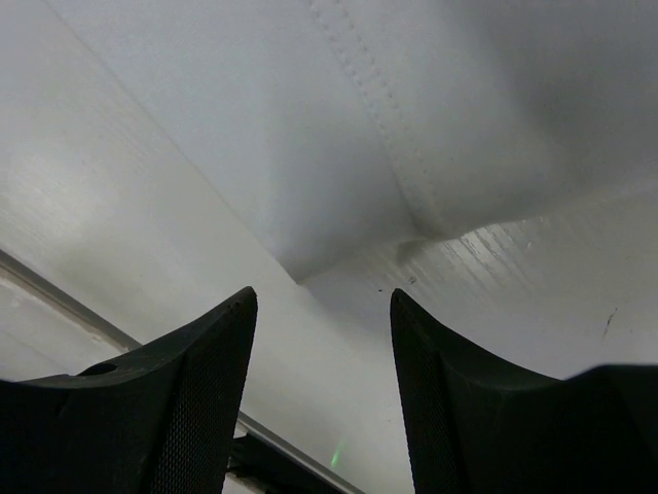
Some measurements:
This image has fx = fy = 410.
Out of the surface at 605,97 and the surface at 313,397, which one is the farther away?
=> The surface at 313,397.
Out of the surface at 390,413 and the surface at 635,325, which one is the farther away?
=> The surface at 390,413.
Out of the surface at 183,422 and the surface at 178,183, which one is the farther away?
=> The surface at 178,183.
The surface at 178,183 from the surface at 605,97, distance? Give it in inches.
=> Around 5.6 inches.
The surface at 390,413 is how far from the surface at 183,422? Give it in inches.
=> Around 6.9 inches.
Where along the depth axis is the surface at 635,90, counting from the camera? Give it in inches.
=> Around 3.7 inches.
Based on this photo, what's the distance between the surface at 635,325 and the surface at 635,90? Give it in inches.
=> Around 3.4 inches.
